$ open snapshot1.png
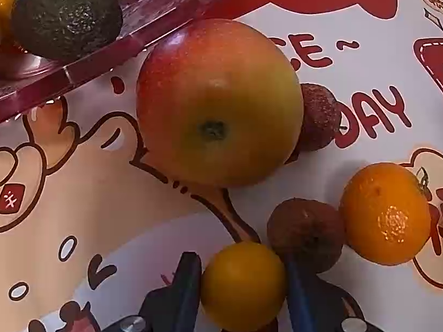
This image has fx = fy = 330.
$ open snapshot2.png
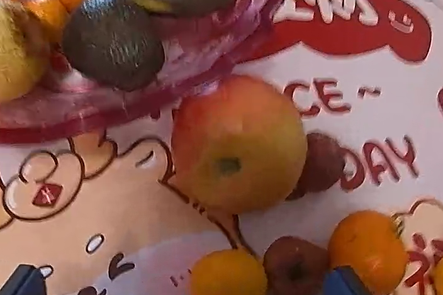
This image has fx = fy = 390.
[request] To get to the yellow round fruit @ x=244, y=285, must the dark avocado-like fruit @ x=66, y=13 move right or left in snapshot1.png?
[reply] Right.
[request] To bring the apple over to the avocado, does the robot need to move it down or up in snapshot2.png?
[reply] Up.
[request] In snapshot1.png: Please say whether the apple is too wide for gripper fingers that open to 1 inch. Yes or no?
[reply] Yes.
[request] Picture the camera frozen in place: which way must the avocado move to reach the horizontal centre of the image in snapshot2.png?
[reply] Right.
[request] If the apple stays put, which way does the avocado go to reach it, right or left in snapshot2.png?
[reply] Right.
